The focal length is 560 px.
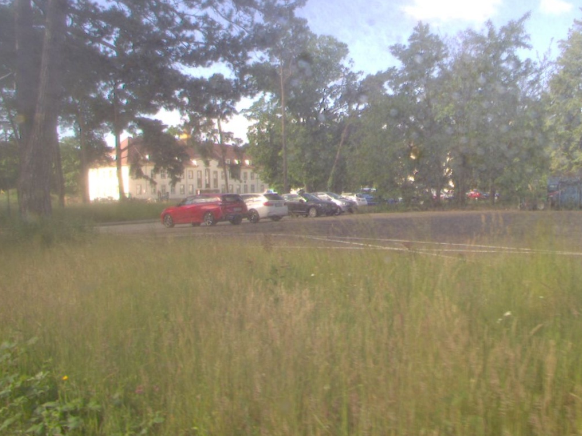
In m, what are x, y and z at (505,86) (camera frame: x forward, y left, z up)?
(28.36, -11.35, 6.68)

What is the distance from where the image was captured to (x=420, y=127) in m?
33.1

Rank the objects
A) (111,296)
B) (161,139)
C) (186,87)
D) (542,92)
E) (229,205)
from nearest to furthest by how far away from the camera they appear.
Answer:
1. (111,296)
2. (186,87)
3. (229,205)
4. (542,92)
5. (161,139)

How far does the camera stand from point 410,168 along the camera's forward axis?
32.7 metres

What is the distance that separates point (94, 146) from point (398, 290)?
277ft

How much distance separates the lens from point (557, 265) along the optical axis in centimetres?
452

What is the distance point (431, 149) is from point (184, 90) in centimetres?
1616

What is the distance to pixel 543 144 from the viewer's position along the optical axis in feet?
91.4

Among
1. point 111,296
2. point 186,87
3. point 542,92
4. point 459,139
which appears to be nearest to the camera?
point 111,296

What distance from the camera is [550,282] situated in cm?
459

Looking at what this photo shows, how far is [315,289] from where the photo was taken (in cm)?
604

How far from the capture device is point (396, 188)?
3263 centimetres

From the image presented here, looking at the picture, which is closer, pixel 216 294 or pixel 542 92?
pixel 216 294

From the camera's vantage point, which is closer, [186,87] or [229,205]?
[186,87]

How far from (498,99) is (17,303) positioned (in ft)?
88.1

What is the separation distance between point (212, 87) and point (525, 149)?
19743mm

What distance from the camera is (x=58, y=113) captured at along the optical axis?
16211 millimetres

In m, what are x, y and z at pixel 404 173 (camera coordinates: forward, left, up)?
(36.48, -7.53, 2.86)

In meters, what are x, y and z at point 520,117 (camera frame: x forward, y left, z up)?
(28.59, -12.26, 5.16)

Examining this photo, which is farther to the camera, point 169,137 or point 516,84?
point 169,137

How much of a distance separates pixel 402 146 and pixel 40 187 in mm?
17926

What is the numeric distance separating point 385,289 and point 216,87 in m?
15.5

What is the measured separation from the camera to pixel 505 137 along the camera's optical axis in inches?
1046
